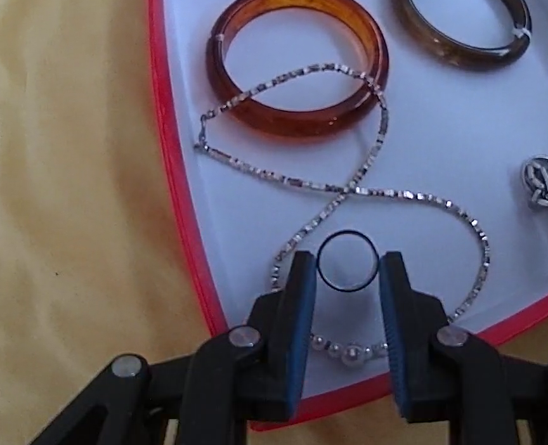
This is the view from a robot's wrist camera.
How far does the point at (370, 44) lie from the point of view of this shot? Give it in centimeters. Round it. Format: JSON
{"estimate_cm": 15}

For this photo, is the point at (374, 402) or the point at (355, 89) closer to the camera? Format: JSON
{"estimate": "point at (374, 402)"}

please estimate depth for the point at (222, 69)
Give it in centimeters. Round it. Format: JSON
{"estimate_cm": 14}

